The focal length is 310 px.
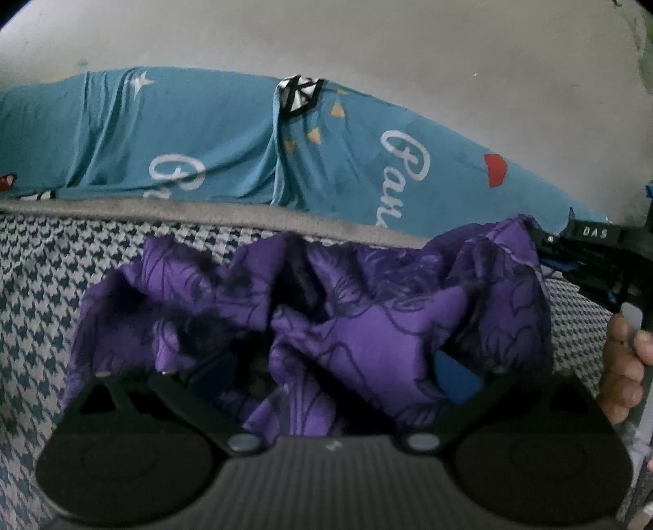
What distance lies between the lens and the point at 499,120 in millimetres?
460

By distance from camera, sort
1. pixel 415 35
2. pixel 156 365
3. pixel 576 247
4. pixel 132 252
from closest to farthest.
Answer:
pixel 156 365
pixel 576 247
pixel 132 252
pixel 415 35

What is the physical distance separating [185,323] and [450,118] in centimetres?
51.0

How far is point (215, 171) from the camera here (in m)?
0.333

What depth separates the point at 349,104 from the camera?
338 mm

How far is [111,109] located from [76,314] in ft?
0.816

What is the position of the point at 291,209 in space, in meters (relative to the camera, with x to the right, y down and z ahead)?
(-0.052, -0.090, 0.369)

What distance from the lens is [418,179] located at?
0.396 metres

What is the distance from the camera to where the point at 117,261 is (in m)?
0.252

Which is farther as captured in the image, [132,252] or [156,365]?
[132,252]

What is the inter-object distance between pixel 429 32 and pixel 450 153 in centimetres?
21.4

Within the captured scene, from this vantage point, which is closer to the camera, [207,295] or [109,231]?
[207,295]

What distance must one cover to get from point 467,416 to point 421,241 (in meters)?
0.376

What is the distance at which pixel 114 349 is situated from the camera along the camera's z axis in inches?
6.70

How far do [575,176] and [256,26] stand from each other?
0.782m

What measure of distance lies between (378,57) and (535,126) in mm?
367

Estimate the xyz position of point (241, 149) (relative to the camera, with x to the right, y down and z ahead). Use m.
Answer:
(-0.109, -0.156, 0.326)

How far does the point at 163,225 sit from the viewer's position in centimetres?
30.9

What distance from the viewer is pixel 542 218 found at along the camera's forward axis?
486mm

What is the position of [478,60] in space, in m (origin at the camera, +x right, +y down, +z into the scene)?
(0.248, -0.381, 0.376)

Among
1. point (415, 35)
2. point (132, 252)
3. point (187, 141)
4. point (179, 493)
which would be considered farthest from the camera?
point (415, 35)

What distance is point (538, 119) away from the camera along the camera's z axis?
0.460 metres

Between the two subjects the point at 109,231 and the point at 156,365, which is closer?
the point at 156,365
